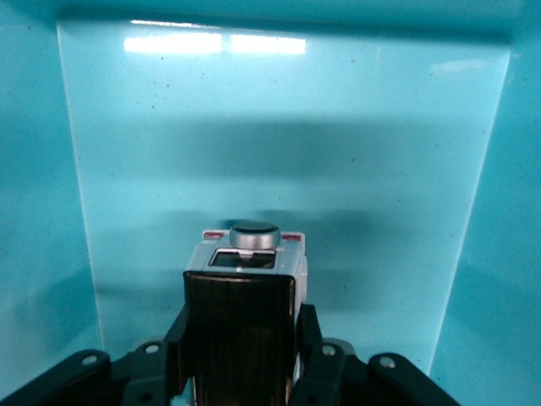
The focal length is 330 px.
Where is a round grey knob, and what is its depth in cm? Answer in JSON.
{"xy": [247, 234], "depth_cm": 13.8}
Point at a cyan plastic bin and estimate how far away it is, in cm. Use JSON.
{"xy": [368, 126], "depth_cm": 16.9}
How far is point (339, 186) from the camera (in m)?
0.179
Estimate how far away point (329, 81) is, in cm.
16.1
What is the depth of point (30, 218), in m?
0.140
